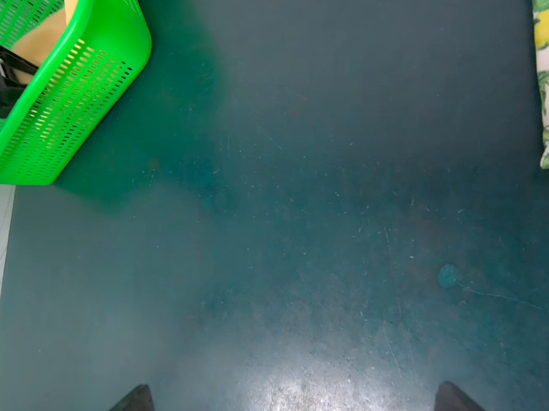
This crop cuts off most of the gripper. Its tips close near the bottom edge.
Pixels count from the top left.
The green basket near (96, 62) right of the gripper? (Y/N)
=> N
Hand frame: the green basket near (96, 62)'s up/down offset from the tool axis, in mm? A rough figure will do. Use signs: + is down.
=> -111
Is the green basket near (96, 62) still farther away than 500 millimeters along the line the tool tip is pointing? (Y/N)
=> N
